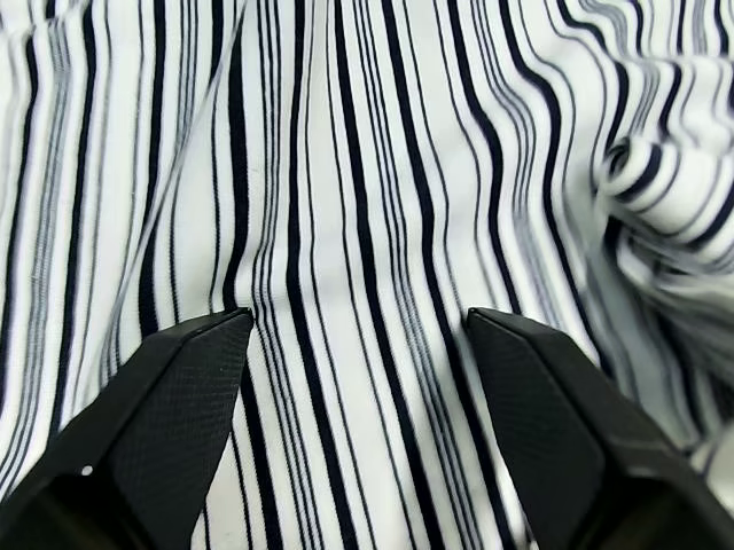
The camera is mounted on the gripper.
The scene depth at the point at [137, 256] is 10.3cm.
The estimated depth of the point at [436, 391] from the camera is 9.9cm.
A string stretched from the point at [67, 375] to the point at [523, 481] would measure 12.1cm.
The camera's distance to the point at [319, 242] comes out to 10.4cm.
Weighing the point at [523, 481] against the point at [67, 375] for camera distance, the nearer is the point at [523, 481].
